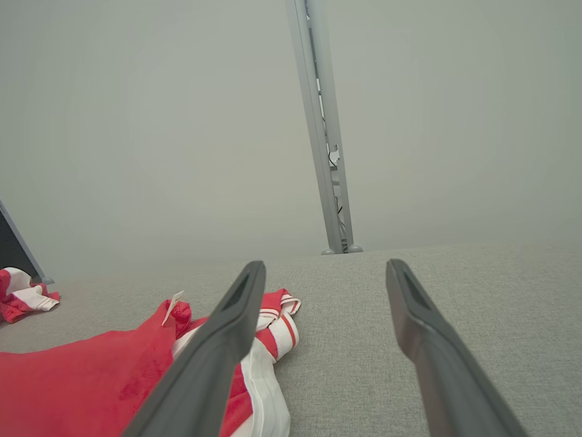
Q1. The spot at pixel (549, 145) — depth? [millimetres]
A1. About 590 mm.

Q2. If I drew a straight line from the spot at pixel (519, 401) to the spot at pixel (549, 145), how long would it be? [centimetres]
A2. Estimated: 62.5 cm.

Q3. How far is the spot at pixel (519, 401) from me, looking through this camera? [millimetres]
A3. 200 mm from the camera.

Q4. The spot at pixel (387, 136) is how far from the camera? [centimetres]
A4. I'd estimate 66.8 cm.

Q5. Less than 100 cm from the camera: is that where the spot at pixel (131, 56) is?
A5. Yep

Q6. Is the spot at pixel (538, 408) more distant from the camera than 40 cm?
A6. Nope

